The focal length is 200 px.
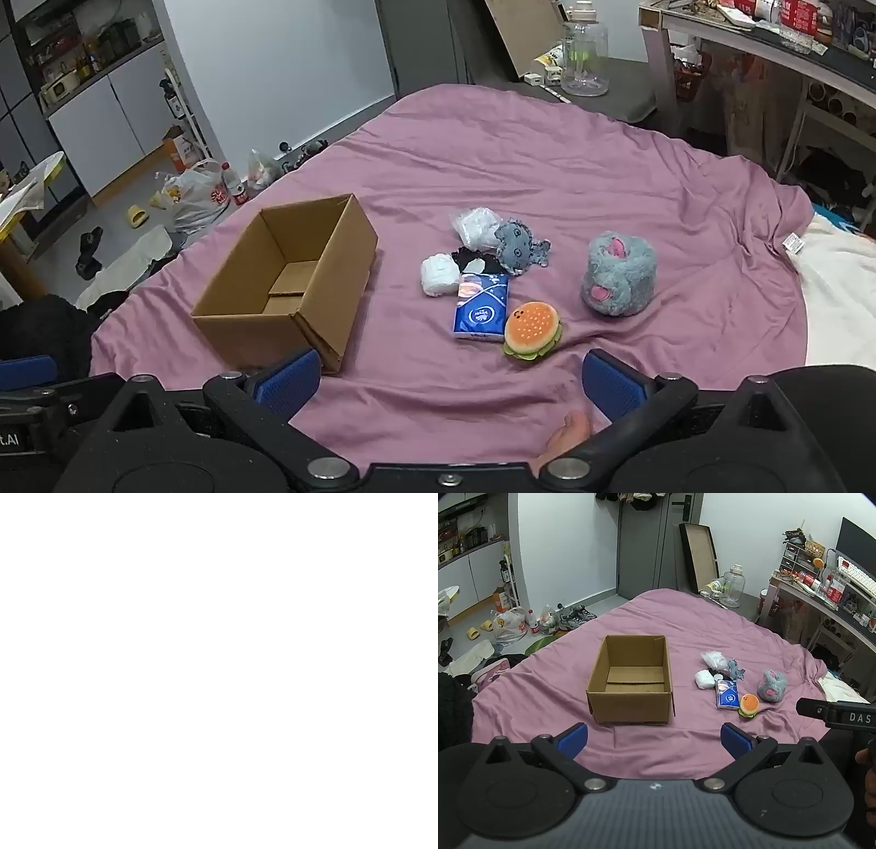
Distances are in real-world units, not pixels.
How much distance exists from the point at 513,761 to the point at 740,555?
1.43m

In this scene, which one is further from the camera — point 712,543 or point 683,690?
point 712,543

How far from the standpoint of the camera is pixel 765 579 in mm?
1056

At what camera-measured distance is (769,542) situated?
89.0 cm

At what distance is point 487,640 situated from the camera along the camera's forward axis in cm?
124.6

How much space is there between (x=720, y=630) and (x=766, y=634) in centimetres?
20.3

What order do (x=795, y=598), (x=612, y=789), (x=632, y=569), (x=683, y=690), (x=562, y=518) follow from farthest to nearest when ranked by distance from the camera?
(x=632, y=569) → (x=562, y=518) → (x=795, y=598) → (x=683, y=690) → (x=612, y=789)

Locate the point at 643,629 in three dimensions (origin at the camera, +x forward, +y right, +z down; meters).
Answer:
(0.677, -0.037, -0.157)

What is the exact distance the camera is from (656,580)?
158.9 cm

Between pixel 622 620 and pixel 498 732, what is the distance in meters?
0.54

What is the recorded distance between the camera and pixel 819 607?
59.4 cm

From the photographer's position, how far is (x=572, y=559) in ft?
4.38

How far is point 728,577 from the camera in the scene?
91.5 cm

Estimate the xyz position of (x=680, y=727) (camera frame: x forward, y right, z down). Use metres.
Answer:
(0.416, 0.054, 0.107)

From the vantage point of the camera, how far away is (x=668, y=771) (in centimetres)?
34.9

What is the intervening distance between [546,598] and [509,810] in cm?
166.1

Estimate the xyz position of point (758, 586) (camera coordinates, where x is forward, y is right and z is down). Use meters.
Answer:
(1.114, 0.675, -0.581)

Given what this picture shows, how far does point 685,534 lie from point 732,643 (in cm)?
67.5

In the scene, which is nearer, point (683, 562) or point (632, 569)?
point (683, 562)

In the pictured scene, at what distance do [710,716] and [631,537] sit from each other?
168.2 cm

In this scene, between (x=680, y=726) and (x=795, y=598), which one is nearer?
(x=680, y=726)

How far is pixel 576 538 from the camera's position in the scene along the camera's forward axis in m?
1.25

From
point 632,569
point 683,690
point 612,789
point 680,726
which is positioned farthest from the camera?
point 632,569
